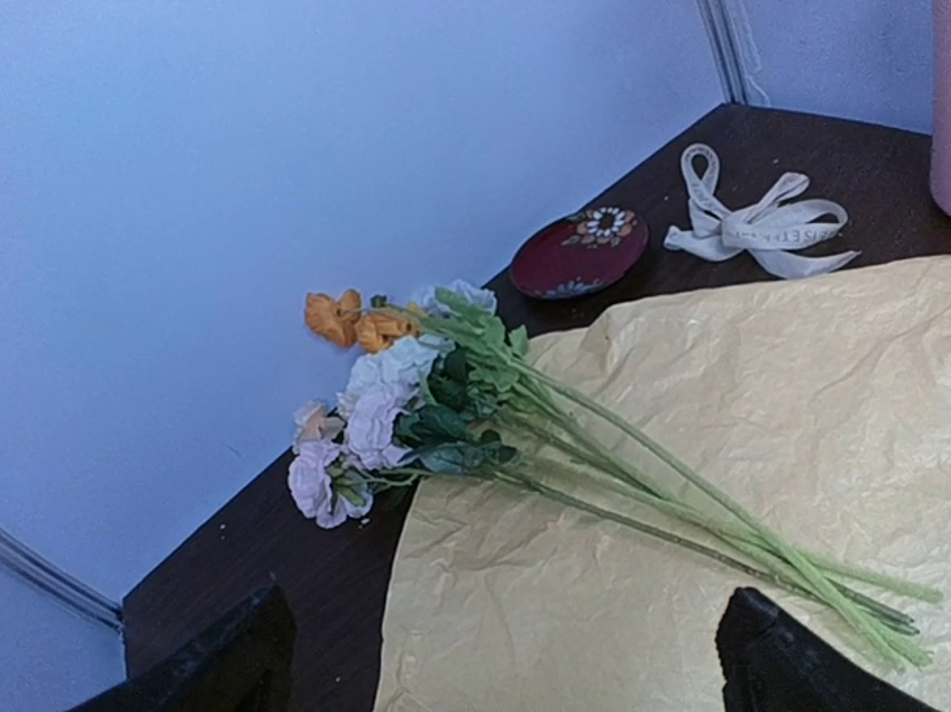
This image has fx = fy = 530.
With the least rotation, the arm should get the paper near (825, 398) off the edge of the image. Should the camera yaw left or right? Left.
Suppose the paper near (825, 398) gets nudged to the right in the picture; would it end up more centred? No.
